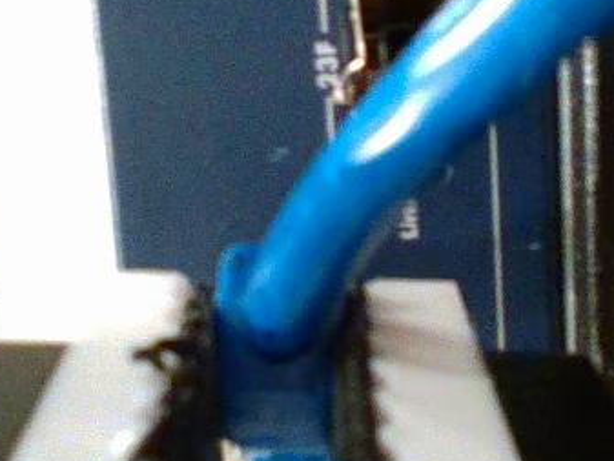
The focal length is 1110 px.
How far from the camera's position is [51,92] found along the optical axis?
760mm

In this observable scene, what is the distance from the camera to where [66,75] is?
762 millimetres

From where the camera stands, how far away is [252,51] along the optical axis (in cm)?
10.6

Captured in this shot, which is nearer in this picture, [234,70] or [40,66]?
[234,70]

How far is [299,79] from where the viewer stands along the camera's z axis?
10.7cm

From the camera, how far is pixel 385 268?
0.11 meters

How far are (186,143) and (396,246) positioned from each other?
23 mm

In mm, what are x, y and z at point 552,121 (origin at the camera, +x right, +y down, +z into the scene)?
(23, -10, 106)

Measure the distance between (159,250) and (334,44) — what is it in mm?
26

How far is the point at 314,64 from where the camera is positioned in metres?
0.11

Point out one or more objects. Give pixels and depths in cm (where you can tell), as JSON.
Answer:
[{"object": "blue panel", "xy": [201, 70], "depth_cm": 10.7}, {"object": "cable", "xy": [478, 70]}]

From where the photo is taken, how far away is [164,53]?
0.349ft

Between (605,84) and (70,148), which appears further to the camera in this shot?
(70,148)

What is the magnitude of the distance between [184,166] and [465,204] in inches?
1.08

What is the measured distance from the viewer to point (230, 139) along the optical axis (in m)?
0.11

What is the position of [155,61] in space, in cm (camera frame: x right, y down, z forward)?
(-1.4, -1.6, 10.7)
